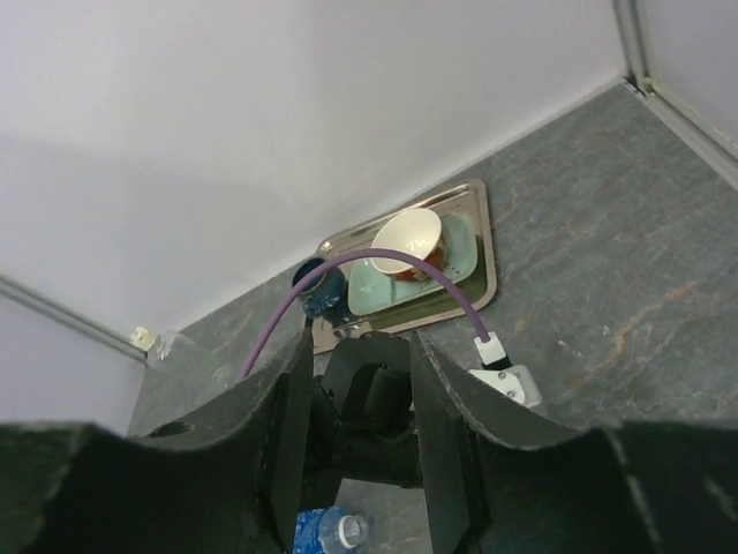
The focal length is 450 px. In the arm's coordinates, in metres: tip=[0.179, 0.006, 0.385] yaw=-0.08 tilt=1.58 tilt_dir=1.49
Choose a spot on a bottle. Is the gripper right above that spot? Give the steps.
Bottle: at (324, 531)
Where the gripper would land: (616, 536)
Gap right in the image ≈ -0.276 m
Gap up in the image ≈ 0.029 m
Image right, in the arm's axes = (cos(yaw), sin(yaw)) = (cos(-0.08), sin(-0.08)) = (0.997, -0.080)
Image up, in the arm's axes = (-sin(yaw), cos(yaw)) = (0.080, 0.997)
Move = gap right × image right + gap up × image up = -0.276 × (0.997, -0.080) + 0.029 × (0.080, 0.997) = (-0.273, 0.051) m
Goal = tip + move = (0.179, 0.006) + (-0.273, 0.051) = (-0.094, 0.057) m
Length of the move = √((-0.273)² + 0.051²) = 0.278 m
Lined up (within 0.02 m)? 0.278 ≥ 0.02, so no
